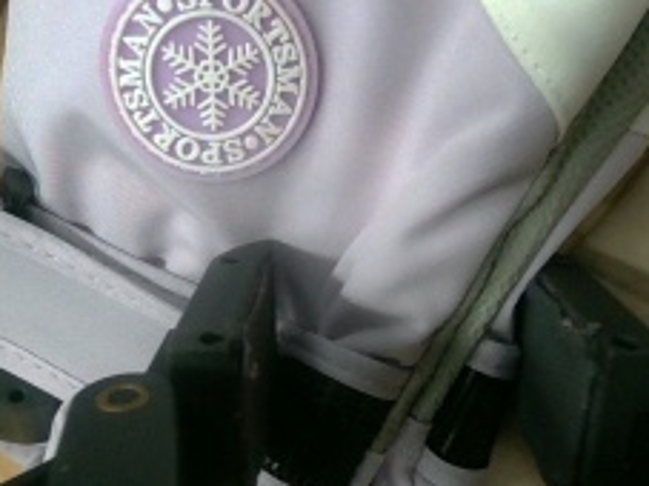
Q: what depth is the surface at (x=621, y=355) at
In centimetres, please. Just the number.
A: 6.8
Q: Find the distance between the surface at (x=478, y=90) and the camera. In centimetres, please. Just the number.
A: 7.8
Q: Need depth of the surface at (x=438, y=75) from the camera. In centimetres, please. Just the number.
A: 8.1
